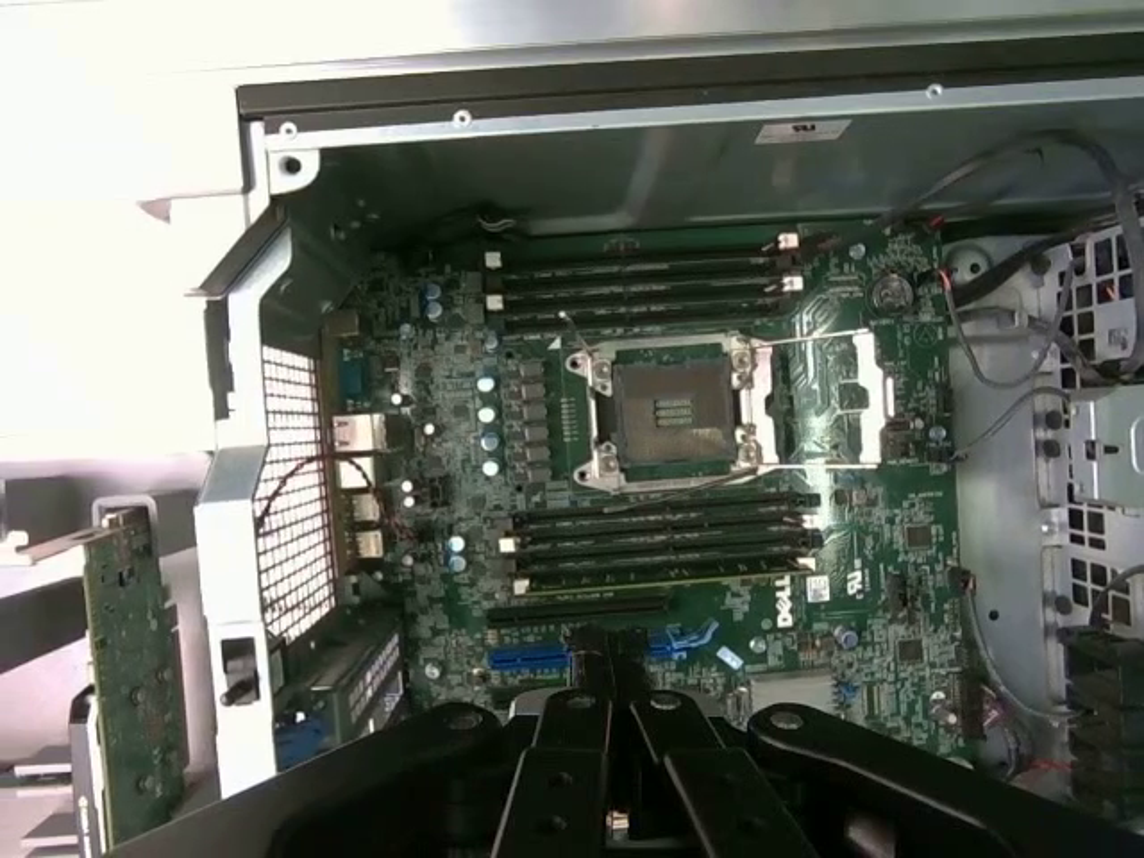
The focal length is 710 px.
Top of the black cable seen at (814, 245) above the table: 0.119 meters
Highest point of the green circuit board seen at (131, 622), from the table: 0.077 meters
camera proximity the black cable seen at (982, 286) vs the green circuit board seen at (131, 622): the green circuit board
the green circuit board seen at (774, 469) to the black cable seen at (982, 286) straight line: 0.150 meters
